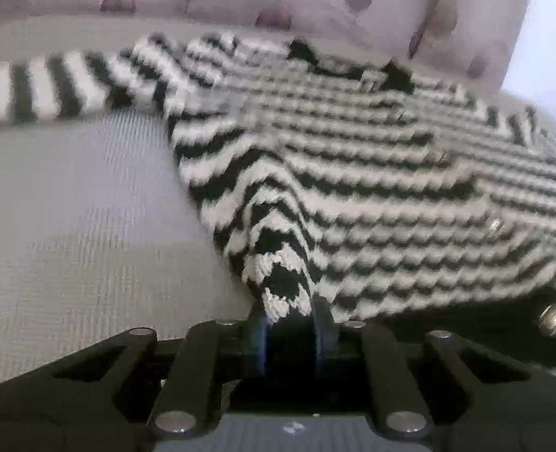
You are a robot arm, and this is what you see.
Input: Pixel (389, 384) from pixel (1, 334), distance?
[A] 6 cm
[B] 17 cm
[C] 10 cm
Output: [B] 17 cm
Input: Pixel (391, 398) from pixel (55, 287), distance?
[A] 34 cm
[B] 67 cm
[C] 8 cm
[D] 17 cm
Output: [D] 17 cm
Input: Pixel (38, 318) from pixel (72, 207), distance?
[A] 8 cm
[B] 3 cm
[C] 5 cm
Output: [A] 8 cm
Input: Which is farther away in this picture, pixel (72, 207) or pixel (38, 318)?
[A] pixel (72, 207)
[B] pixel (38, 318)
Output: [A] pixel (72, 207)
Input: Find the distance between pixel (1, 334) and the camera.
[A] 9 cm
[B] 15 cm
Output: [B] 15 cm
